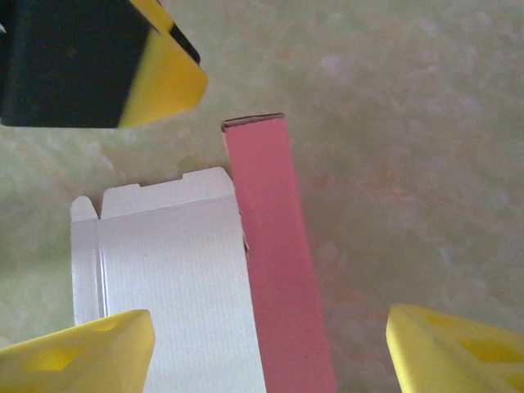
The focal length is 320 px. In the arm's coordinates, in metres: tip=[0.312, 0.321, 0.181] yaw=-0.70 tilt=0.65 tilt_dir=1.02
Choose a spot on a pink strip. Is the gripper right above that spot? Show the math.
Pink strip: at (293, 343)
Spot straight below the gripper: (280, 306)
Offset right in the image ≈ 0.004 m
Offset up in the image ≈ -0.015 m
Image right, in the arm's axes = (cos(yaw), sin(yaw)) = (cos(-0.70), sin(-0.70)) = (0.765, -0.644)
Image up, in the arm's axes = (-sin(yaw), cos(yaw)) = (0.644, 0.765)
Move = offset right × image right + offset up × image up = 0.004 × (0.765, -0.644) + (-0.015) × (0.644, 0.765) = (-0.007, -0.014) m
Goal = tip + move = (0.312, 0.321) + (-0.007, -0.014) = (0.305, 0.307) m
Length of the move = √((-0.007)² + (-0.014)²) = 0.016 m
Lined up (within 0.02 m)? 0.016 < 0.02, so yes
